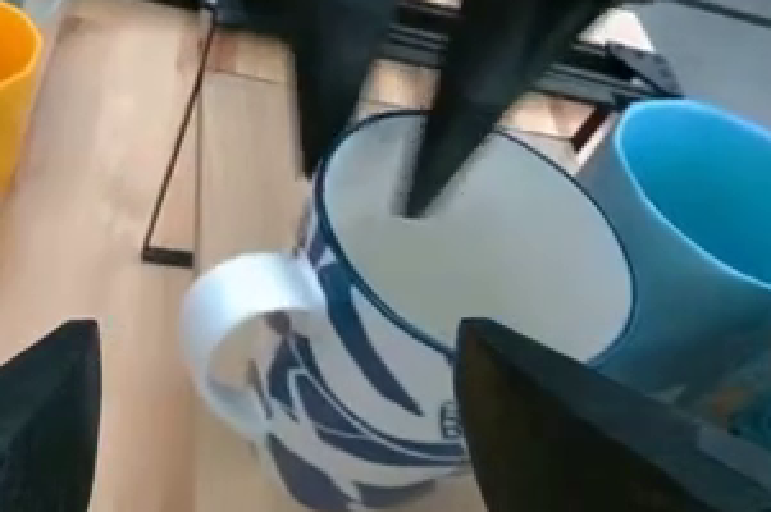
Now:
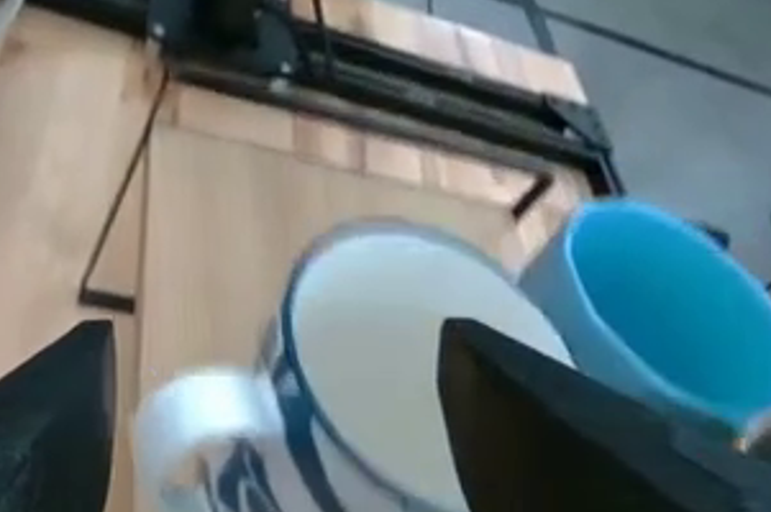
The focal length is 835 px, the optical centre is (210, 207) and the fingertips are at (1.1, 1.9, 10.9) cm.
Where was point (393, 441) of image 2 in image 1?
[435, 303]
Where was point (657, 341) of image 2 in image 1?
[720, 241]
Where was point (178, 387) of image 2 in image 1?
[217, 276]
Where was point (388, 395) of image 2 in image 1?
[435, 265]
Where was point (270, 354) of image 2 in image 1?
[305, 235]
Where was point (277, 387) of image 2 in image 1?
[315, 263]
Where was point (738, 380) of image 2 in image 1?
out of view
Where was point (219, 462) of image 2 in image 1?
[266, 357]
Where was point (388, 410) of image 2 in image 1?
[435, 279]
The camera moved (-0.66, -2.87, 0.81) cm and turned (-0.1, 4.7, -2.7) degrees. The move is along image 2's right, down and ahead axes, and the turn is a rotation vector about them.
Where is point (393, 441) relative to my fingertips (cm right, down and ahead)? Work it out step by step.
Match in image 1: (435, 303)
Lens distortion: small
With the camera's turn undone = (435, 303) rotated by (0.1, -4.7, 2.7) degrees = (358, 308)
Parallax in y = 308 − 441 = -133 px
Pixels from centre = 308 − 207 = 101 px
Depth = (focal length × move down − pixels from centre × move ahead) / parallax = (835 × (-2.87) − 101 × 0.81) / (-133) = (-2396.45 − 81.81) / (-133) = -2478.26 / (-133) = 18.6 cm
Right of the camera = (x − centre x) × depth / focal length = (393 − 210) × 18.6 / 835 = 4.1 cm
Down from the camera = (y − centre y) × depth / focal length = (441 − 207) × 18.6 / 835 = 5.2 cm
Offset = (right, down, depth) − fingertips = (4.1, 5.2, 18.6) − (1.1, 1.9, 10.9) = (3.0, 3.3, 7.7) cm
If I closed now, would that point be between the fingertips? no
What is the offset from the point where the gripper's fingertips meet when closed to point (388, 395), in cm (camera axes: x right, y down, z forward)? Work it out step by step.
Match in image 1: (435, 265)
Lens distortion: small
With the camera's turn undone = (435, 265) rotated by (0.1, -4.7, 2.7) degrees = (360, 271)
Parallax in y = 271 − 395 = -124 px
Pixels from centre = 271 − 207 = 64 px
Depth = (focal length × move down − pixels from centre × move ahead) / parallax = (835 × (-2.87) − 64 × 0.81) / (-124) = (-2396.45 − 51.84) / (-124) = -2448.29 / (-124) = 19.7 cm
Right of the camera = (x − centre x) × depth / focal length = (388 − 210) × 19.7 / 835 = 4.2 cm
Down from the camera = (y − centre y) × depth / focal length = (395 − 207) × 19.7 / 835 = 4.4 cm
Offset = (right, down, depth) − fingertips = (4.2, 4.4, 19.7) − (1.1, 1.9, 10.9) = (3.1, 2.5, 8.8) cm
If I closed now, would that point be between the fingertips? no
